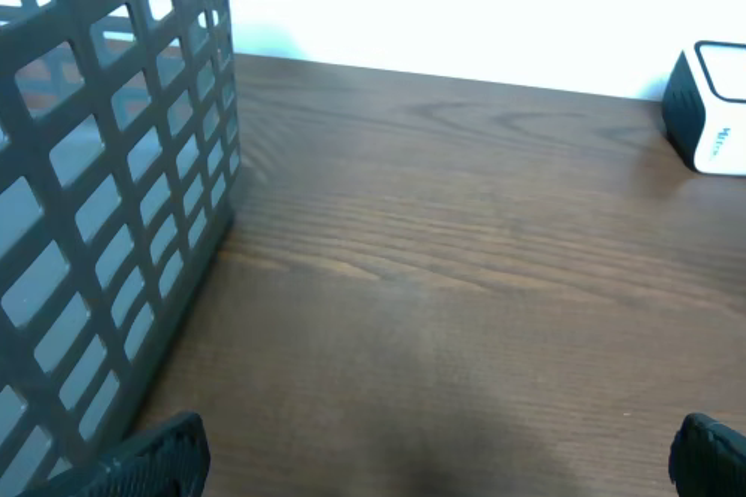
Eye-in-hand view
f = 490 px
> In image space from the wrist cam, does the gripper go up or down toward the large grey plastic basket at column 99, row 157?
Up.
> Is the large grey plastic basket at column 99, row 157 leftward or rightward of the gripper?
Left.
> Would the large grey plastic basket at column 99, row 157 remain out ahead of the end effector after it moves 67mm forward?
Yep.
